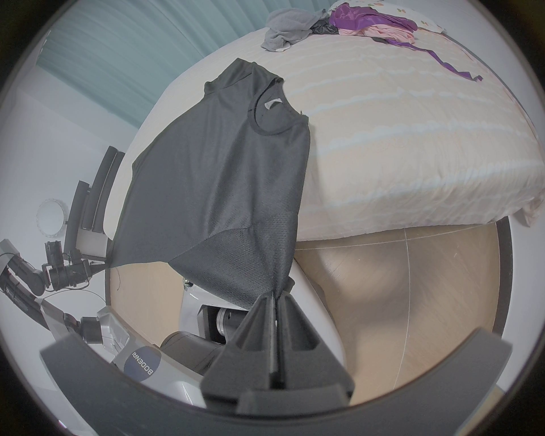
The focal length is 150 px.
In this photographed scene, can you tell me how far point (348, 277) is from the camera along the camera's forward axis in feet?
1.519

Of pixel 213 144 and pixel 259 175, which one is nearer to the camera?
pixel 259 175

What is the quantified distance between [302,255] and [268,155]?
1.478ft

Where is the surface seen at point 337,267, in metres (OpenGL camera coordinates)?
(0.237, -0.179, -0.487)

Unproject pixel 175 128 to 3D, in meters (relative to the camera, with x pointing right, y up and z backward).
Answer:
(-0.278, 0.257, -0.333)

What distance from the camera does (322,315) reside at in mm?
283

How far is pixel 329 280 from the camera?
486 millimetres

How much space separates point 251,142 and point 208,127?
0.142 meters

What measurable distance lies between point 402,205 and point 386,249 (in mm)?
367

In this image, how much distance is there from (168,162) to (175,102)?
1.589ft

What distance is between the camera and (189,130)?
290 mm

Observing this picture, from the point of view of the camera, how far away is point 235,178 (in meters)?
0.193

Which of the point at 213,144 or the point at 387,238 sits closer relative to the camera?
the point at 213,144

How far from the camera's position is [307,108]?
19.2 centimetres

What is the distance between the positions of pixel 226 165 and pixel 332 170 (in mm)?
143

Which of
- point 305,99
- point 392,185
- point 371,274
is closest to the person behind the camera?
point 392,185

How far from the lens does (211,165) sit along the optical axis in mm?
223

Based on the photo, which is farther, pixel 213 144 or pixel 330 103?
pixel 213 144

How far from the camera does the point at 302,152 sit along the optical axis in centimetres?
15.6

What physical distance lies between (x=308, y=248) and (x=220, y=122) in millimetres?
491

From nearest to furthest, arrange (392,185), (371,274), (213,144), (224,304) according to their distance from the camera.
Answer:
(392,185) < (213,144) < (224,304) < (371,274)

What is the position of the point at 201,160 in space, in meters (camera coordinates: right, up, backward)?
(-0.127, 0.103, -0.239)

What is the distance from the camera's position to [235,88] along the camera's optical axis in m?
0.279
